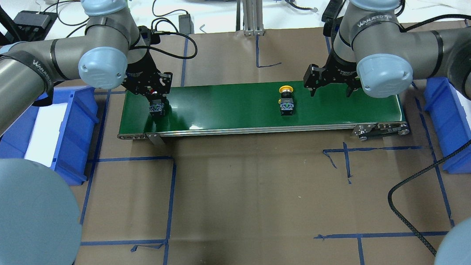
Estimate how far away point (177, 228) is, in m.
0.81
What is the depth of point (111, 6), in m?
0.57
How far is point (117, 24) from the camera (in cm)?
57.6
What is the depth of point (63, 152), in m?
0.79
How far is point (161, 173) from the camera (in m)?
0.87
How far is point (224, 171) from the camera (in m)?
0.87
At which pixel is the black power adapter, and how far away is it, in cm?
(186, 26), 120.8 cm
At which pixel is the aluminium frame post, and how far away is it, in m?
(253, 13), 0.986 m
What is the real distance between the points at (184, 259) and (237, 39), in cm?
74.1
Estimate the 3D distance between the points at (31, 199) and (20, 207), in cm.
1.3
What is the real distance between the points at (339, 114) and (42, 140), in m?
0.86
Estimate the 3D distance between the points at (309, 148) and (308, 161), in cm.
4.0
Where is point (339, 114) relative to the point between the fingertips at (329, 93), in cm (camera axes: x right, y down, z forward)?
4.2, 4.7, 5.4
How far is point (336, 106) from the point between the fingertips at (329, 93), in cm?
8.4
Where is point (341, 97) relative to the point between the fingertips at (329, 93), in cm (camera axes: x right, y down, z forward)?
5.3, -0.4, 7.6
